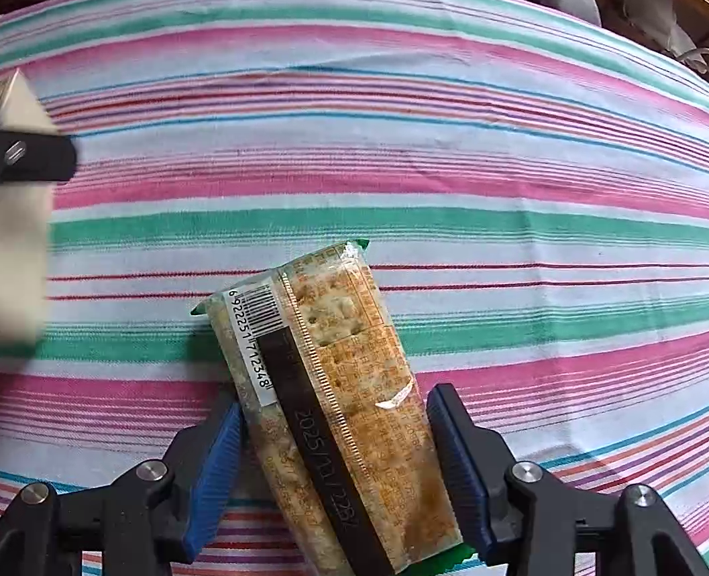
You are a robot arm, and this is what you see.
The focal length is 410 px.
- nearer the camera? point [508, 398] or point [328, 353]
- Point [328, 353], by the look of it.
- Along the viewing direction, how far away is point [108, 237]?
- 0.139 metres.
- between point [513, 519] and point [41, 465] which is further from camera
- Point [41, 465] is the more distant one.
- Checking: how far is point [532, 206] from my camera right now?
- About 0.169 metres.
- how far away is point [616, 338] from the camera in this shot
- The depth is 0.153 metres.
